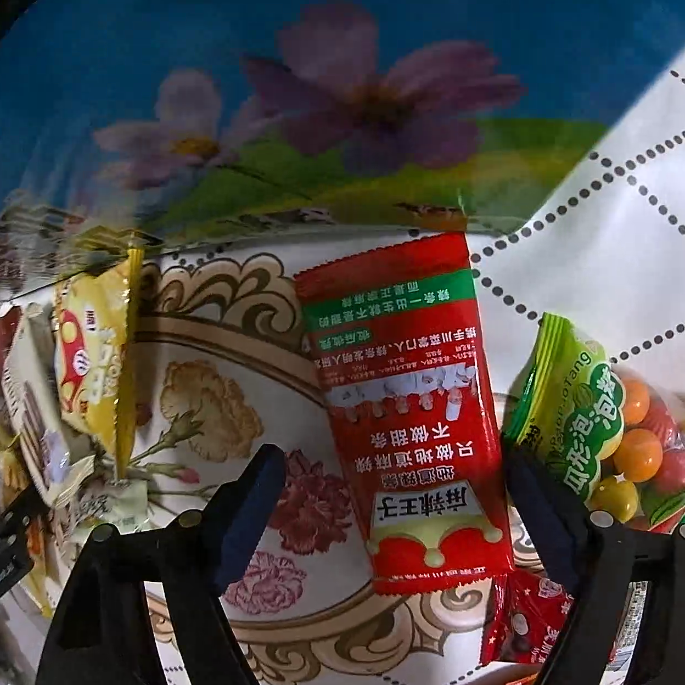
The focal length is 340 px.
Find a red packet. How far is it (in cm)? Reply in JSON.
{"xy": [392, 319], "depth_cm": 9.8}
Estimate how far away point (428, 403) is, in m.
0.10
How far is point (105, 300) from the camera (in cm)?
9.2
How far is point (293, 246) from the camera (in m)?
0.10
